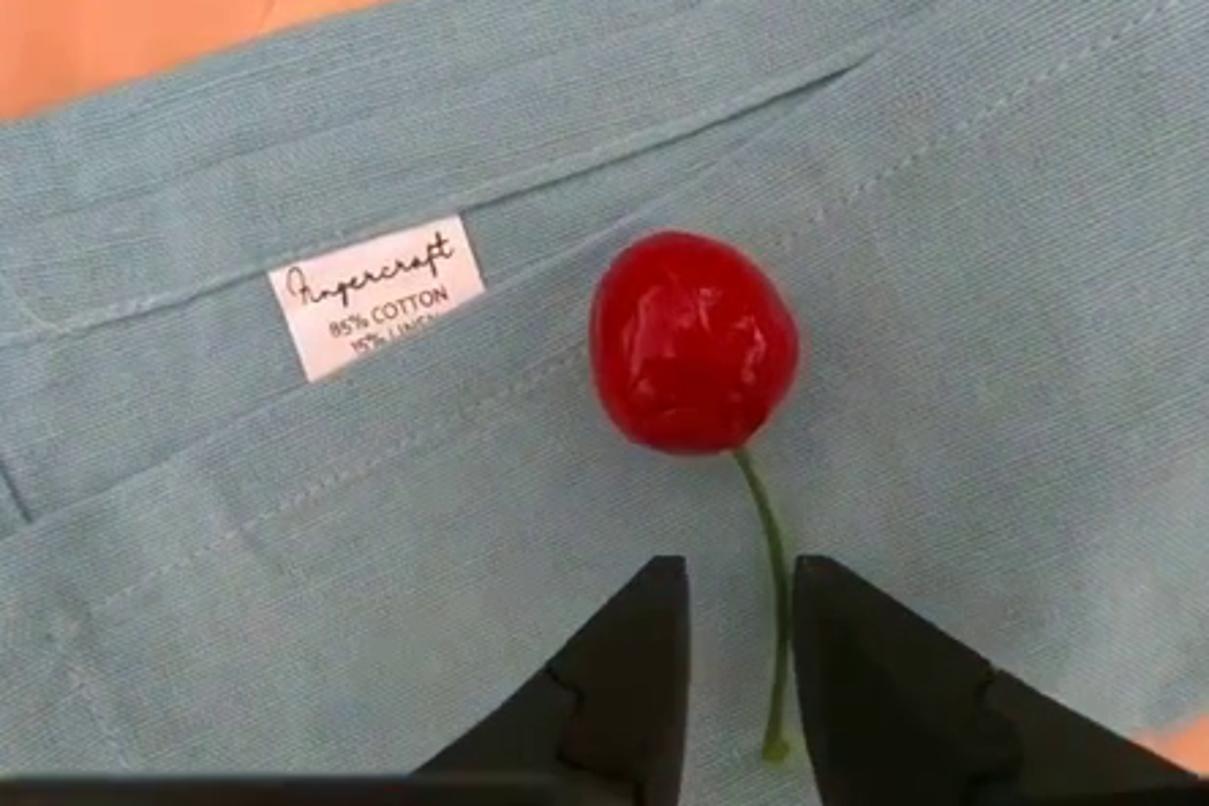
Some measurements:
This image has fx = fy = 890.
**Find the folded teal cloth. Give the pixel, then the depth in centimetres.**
1112,300, 11.0 centimeters

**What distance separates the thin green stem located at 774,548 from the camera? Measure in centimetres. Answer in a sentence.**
Judging by eye, the thin green stem located at 774,548 is 11.5 centimeters from the camera.

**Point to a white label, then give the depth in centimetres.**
382,292, 11.3 centimeters

